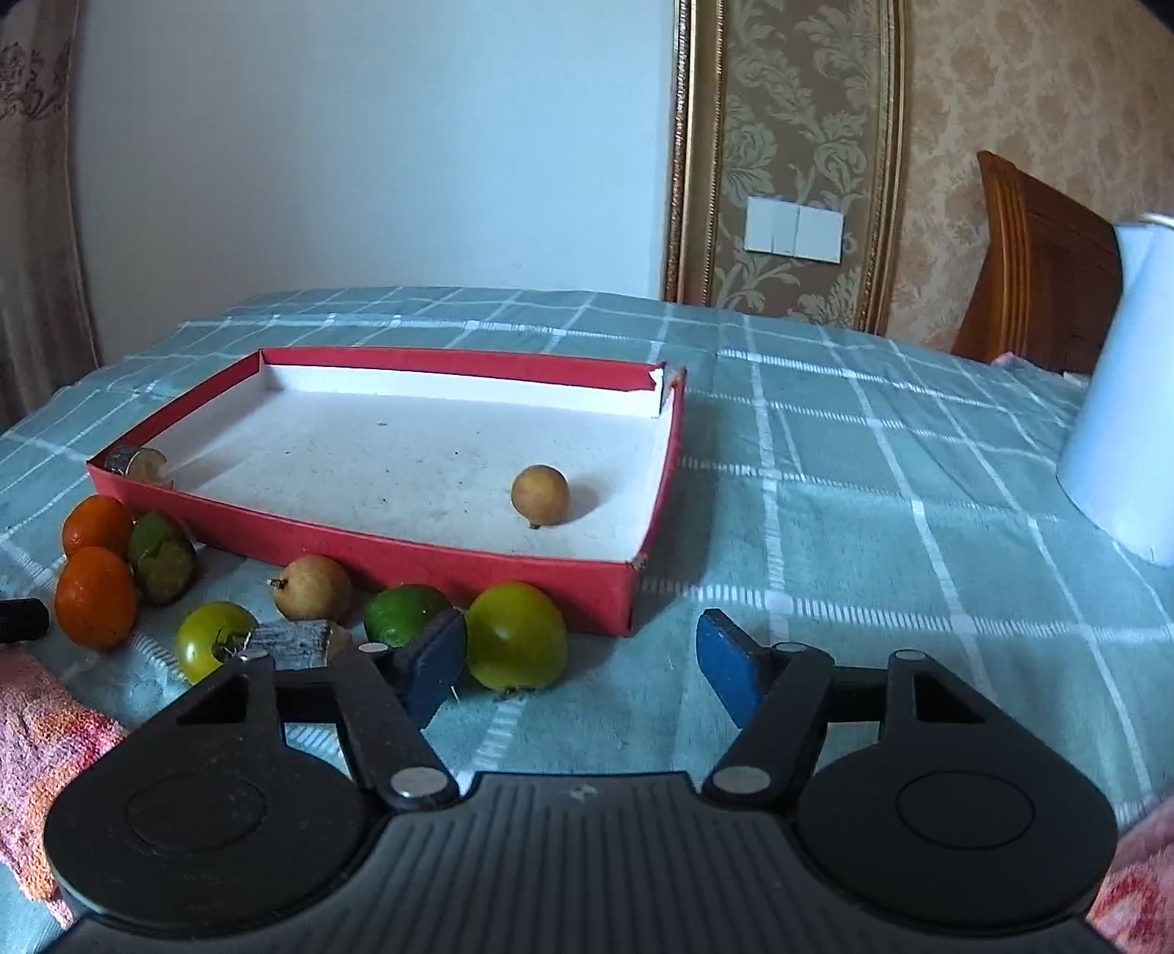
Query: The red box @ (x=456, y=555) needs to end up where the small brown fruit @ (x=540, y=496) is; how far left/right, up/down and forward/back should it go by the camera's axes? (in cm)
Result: 2.4 right, 1.9 up and 5.7 forward
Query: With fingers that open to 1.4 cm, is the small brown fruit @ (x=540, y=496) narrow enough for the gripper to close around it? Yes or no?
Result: No
